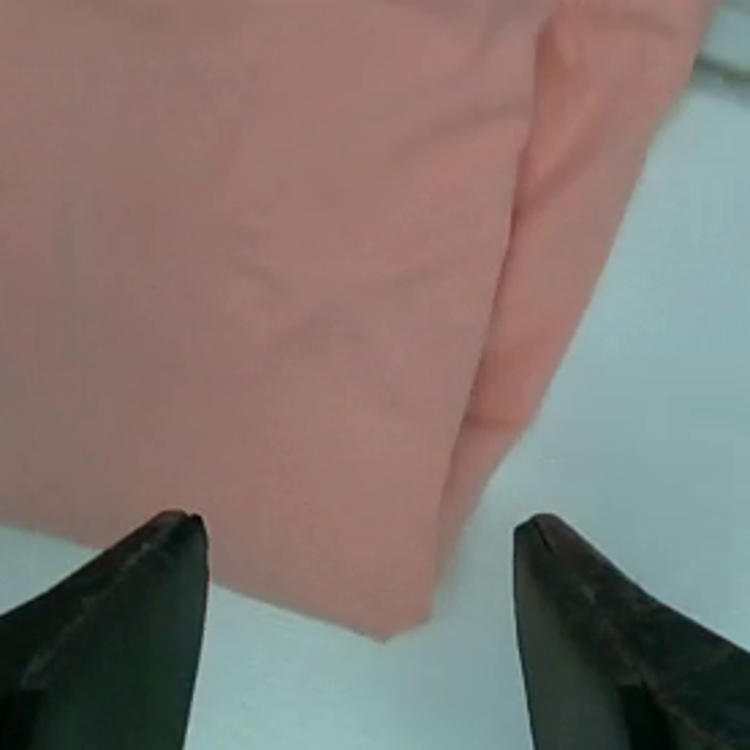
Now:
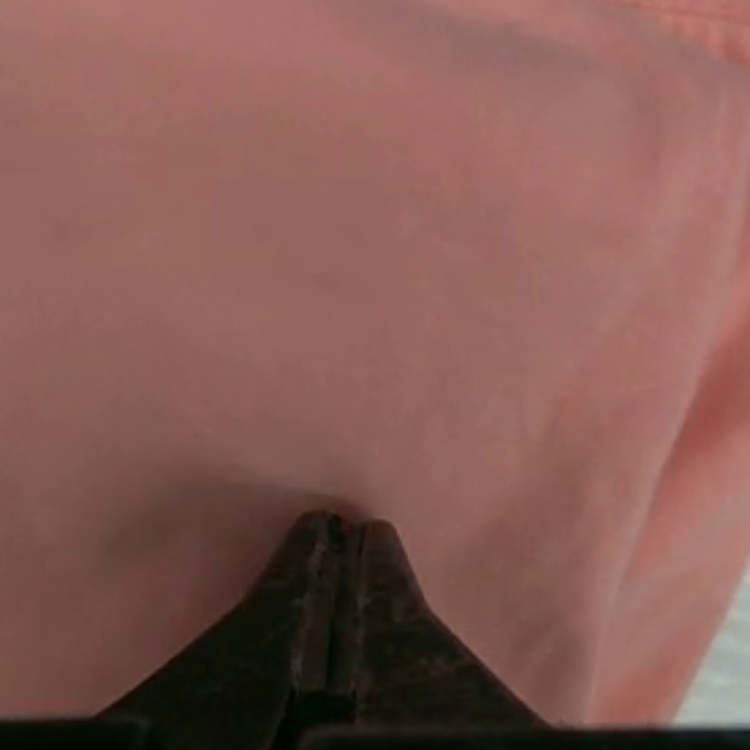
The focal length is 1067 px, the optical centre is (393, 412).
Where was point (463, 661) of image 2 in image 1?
on the gripper
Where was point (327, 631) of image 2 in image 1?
on the gripper
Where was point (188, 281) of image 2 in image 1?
[494, 251]
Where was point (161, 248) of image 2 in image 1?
[484, 236]
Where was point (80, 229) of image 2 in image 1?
[452, 225]
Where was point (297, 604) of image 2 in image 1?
on the gripper
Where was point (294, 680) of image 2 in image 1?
on the gripper
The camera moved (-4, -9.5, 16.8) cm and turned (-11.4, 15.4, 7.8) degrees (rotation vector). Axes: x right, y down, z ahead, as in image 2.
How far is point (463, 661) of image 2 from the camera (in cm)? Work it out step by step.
In image 1: it moves with the camera, so can't triangulate
Depth ~ 9.1 cm
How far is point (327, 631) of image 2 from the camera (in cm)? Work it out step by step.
In image 1: it moves with the camera, so can't triangulate
Depth ~ 9.9 cm
